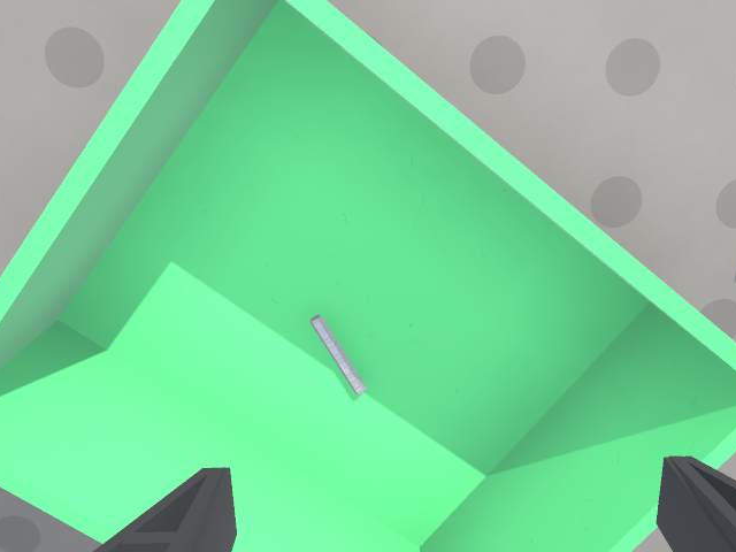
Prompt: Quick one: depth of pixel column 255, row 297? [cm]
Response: 22.0cm.

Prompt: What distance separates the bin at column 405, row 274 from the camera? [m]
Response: 0.218m.

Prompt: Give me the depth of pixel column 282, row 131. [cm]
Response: 20.4cm.

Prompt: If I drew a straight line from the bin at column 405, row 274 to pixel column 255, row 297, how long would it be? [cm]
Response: 5.0cm.

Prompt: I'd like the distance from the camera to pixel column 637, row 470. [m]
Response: 0.179m.

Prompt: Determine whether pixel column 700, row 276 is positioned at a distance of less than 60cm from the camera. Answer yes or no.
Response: Yes.

